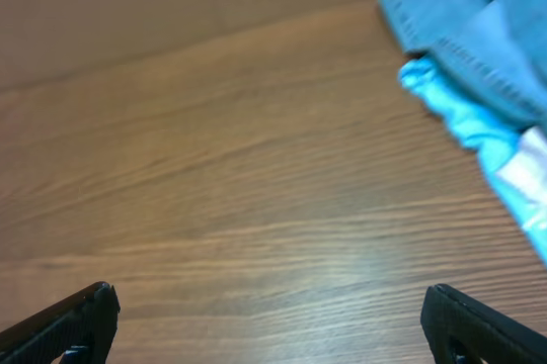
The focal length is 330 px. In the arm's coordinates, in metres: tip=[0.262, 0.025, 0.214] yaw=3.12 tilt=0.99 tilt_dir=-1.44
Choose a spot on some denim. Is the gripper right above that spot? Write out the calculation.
Denim: pixel (512, 47)
Where the gripper would land: (326, 352)
Gap right in the picture ≈ 0.228 m
Gap up in the picture ≈ 0.292 m
Picture right, in the arm's axes = (cos(yaw), sin(yaw)) = (cos(3.12), sin(3.12)) = (-1.000, 0.022)
Picture up, in the arm's axes = (-sin(yaw), cos(yaw)) = (-0.022, -1.000)
Move = gap right · picture right + gap up · picture up = 0.228 · (-1.000, 0.022) + 0.292 · (-0.022, -1.000) = (-0.234, -0.287) m
New position = tip + move = (0.262, 0.025) + (-0.234, -0.287) = (0.028, -0.262) m
Length of the move = √((-0.234)² + (-0.287)²) = 0.370 m
Lined up (within 0.02 m)? 0.370 ≥ 0.02, so no
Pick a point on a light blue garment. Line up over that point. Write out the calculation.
Light blue garment: pixel (485, 134)
Where the gripper would land: (326, 352)
Gap right in the picture ≈ 0.182 m
Gap up in the picture ≈ 0.200 m
Picture right, in the arm's axes = (cos(yaw), sin(yaw)) = (cos(3.12), sin(3.12)) = (-1.000, 0.022)
Picture up, in the arm's axes = (-sin(yaw), cos(yaw)) = (-0.022, -1.000)
Move = gap right · picture right + gap up · picture up = 0.182 · (-1.000, 0.022) + 0.200 · (-0.022, -1.000) = (-0.186, -0.196) m
New position = tip + move = (0.262, 0.025) + (-0.186, -0.196) = (0.076, -0.171) m
Length of the move = √((-0.186)² + (-0.196)²) = 0.270 m
Lined up before moving (within 0.02 m)? 0.270 ≥ 0.02, so no
